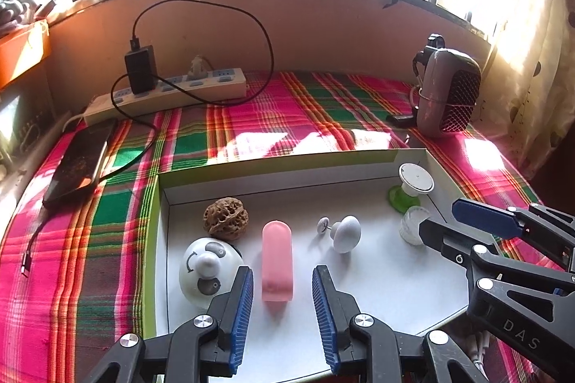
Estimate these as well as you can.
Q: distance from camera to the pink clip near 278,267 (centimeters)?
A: 13.9 centimeters.
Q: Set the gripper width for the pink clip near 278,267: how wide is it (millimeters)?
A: 17 millimeters.
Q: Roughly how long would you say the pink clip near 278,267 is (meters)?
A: 0.049 meters.
